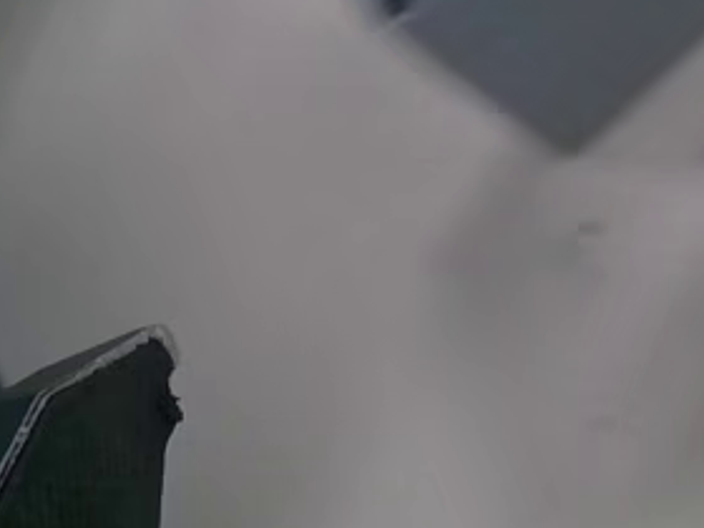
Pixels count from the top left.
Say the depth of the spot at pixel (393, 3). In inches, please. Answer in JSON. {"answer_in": 5.0}
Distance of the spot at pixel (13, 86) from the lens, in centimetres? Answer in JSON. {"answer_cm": 25.9}
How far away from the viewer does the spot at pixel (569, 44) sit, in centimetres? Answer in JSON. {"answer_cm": 14.4}
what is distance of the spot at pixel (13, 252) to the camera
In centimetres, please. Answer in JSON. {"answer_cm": 24.2}
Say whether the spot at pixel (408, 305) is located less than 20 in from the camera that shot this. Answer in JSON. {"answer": true}
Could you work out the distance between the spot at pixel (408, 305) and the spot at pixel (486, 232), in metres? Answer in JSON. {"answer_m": 0.019}
